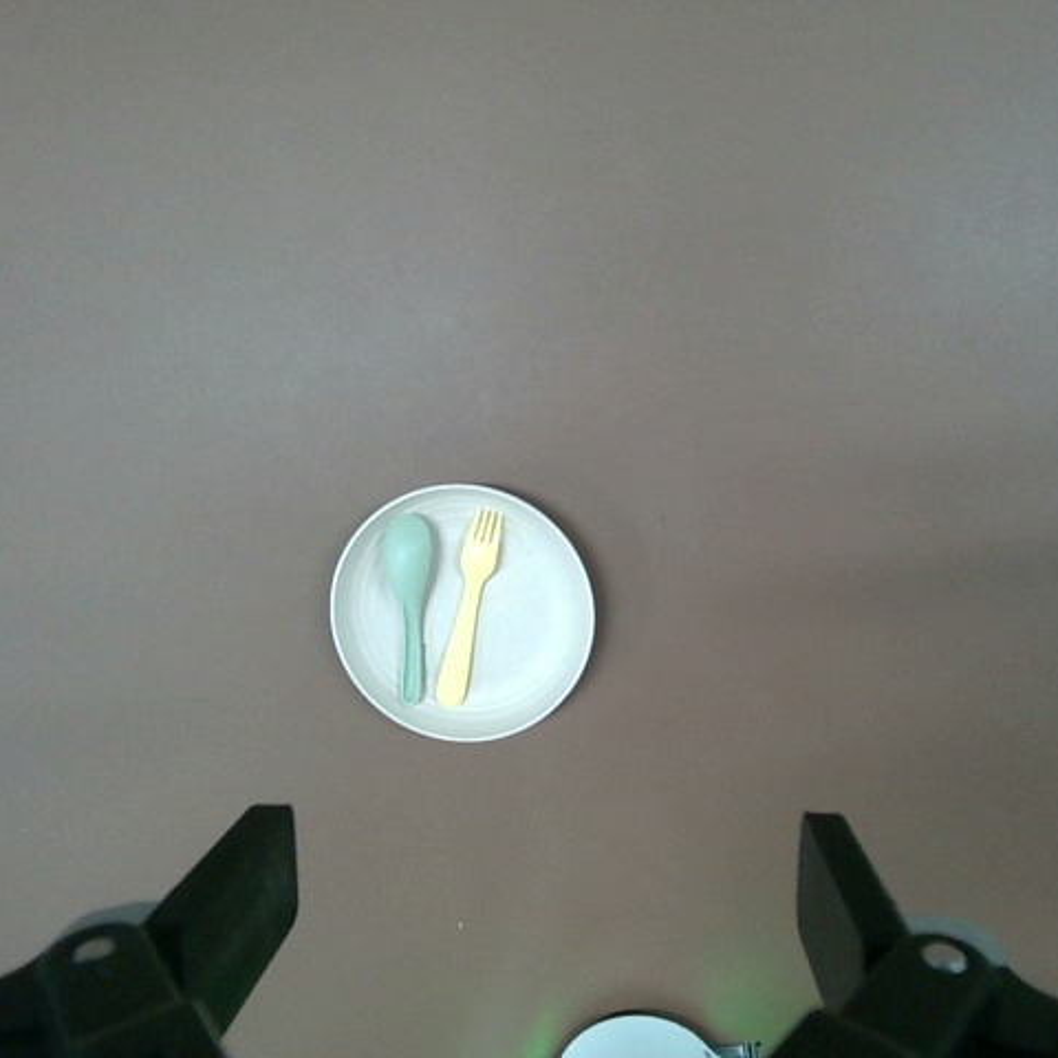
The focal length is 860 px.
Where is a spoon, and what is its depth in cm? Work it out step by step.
Position in the image: (408, 534)
Edges: (407, 514), (407, 702)
Span in pixels = 702 - 514 = 188 px
Actual span ≈ 14.8 cm
Depth = focal length × actual span / span in pixels = 860 × 14.8 / 188 = 67.7 cm
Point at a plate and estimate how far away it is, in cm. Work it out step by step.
Position in the image: (536, 611)
Edges: (331, 613), (594, 613)
Span in pixels = 594 - 331 = 263 px
Actual span ≈ 19.9 cm
Depth = focal length × actual span / span in pixels = 860 × 19.9 / 263 = 65.1 cm
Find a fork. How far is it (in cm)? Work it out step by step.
Position in the image: (488, 527)
Edges: (452, 703), (488, 508)
Span in pixels = √((488 - 452)² + (703 - 508)²) = 198 px
Actual span ≈ 15.6 cm
Depth = focal length × actual span / span in pixels = 860 × 15.6 / 198 = 67.8 cm
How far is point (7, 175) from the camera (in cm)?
61.6
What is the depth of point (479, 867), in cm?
69.3
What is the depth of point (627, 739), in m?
0.67
